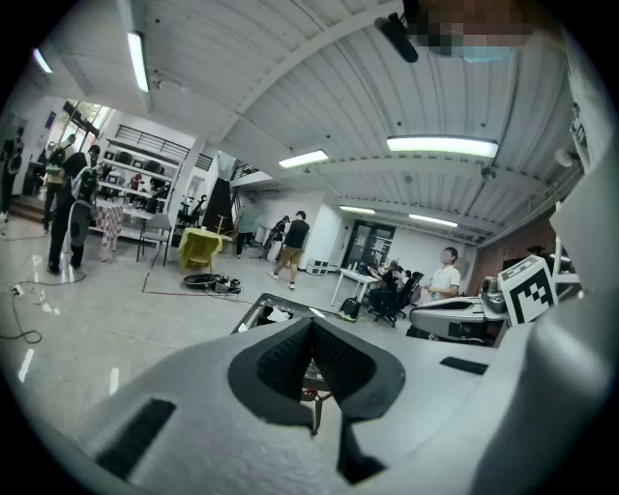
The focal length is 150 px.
1. Is pixel x=323, y=119 less than 390 centimeters out from the lens? Answer yes or no.
yes
2. How far away does pixel x=384, y=296 sit from the point where this was shot?
I'd say 265 centimeters.
3. Report the depth value at pixel x=249, y=275.
Its depth is about 290 centimeters.
